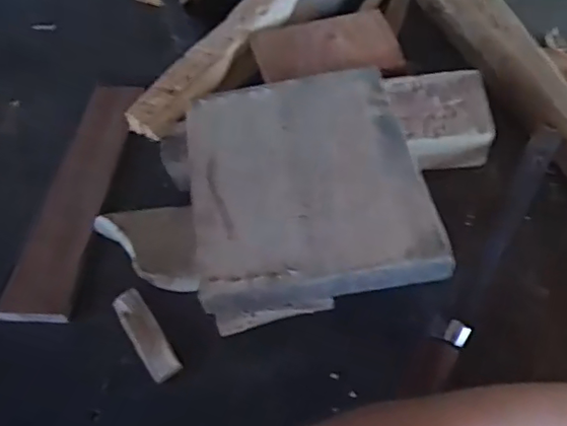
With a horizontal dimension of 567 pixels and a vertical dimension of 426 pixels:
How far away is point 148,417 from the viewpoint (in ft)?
1.322

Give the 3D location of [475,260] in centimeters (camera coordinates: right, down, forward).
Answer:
(12.8, 3.1, 40.5)

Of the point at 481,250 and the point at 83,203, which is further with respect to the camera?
the point at 83,203

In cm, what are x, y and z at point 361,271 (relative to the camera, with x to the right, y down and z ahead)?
(4.5, 3.3, 34.8)

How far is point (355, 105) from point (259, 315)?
0.155m

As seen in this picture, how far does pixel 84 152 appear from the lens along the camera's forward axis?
1.607ft

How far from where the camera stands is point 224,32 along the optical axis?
50.3 centimetres

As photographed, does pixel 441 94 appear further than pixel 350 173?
Yes

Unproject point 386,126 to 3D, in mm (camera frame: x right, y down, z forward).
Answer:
(68, -57, 401)

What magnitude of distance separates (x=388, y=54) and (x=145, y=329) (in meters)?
0.291

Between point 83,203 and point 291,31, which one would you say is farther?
point 291,31

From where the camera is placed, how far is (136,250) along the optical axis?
408mm

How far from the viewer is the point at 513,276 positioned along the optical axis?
0.401 metres

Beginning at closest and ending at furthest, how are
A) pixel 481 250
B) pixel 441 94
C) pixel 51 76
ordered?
pixel 481 250, pixel 441 94, pixel 51 76

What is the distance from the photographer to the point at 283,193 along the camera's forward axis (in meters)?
0.376

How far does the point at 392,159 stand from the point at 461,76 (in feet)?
0.422

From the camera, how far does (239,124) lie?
1.359ft

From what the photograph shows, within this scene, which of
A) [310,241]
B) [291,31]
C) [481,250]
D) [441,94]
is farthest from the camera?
[291,31]

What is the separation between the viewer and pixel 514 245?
412 mm

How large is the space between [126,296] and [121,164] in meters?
0.120

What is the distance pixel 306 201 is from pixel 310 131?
0.196 feet

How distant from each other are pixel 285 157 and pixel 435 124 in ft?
0.394

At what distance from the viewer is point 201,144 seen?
0.410 m
